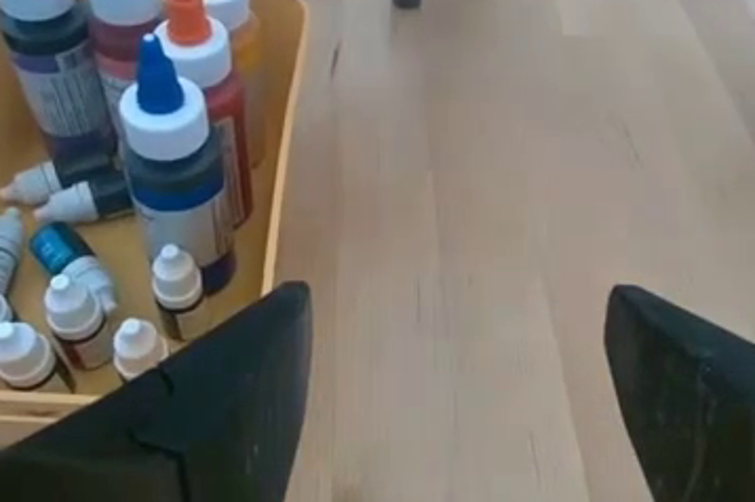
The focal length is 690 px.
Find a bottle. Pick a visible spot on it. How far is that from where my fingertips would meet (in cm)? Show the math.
Where the fingertips would meet: at (461, 329), depth ≈ 10.9 cm
Bottle: at (43, 22), depth ≈ 26.1 cm
Forward = object depth - fingertip depth = 26.1 - 10.9 = 15.2 cm
Right of the fingertips ≈ -14.5 cm
Down from the fingertips ≈ -9.1 cm
Total distance = sqrt(forward^2 + right^2 + down^2) = sqrt(15.2^2 + (-14.5)^2 + (-9.1)^2) = 22.9 cm
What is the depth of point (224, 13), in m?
0.258
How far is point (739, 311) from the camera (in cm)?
30.7
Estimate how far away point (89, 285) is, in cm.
26.0
